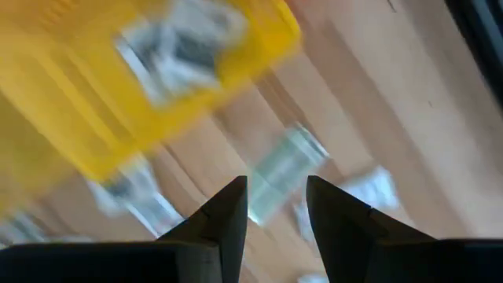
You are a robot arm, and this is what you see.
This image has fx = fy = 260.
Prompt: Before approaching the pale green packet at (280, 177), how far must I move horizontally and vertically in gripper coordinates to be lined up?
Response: 0.9 cm right / 4.6 cm down

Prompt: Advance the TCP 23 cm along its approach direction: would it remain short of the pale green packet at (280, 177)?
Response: no

